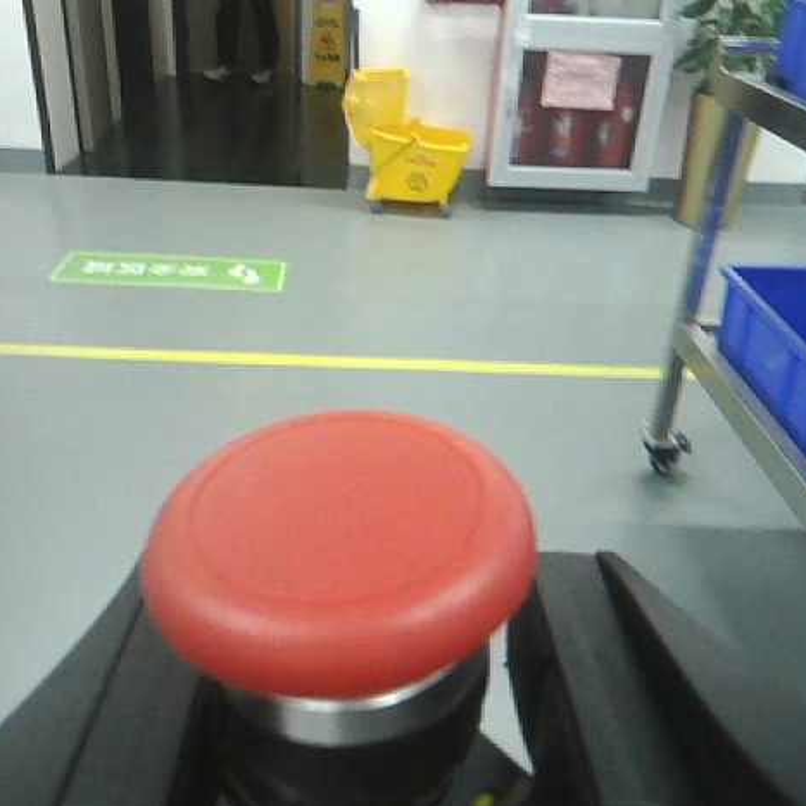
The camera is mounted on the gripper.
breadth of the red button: 1.5 in
